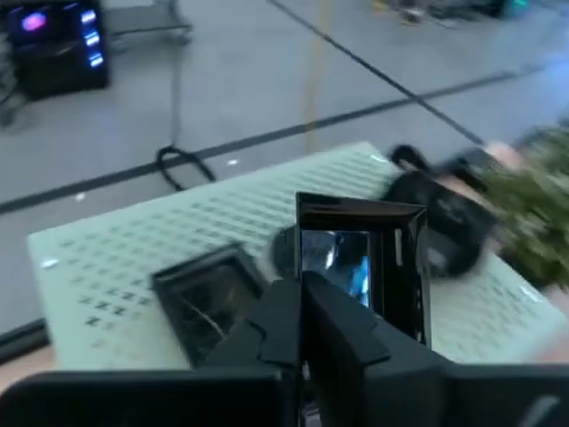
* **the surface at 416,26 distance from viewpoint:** 3.54 m
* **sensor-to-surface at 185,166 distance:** 1.74 m
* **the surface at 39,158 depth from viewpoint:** 1.69 m
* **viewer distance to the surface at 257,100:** 2.30 m
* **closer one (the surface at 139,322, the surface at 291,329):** the surface at 291,329
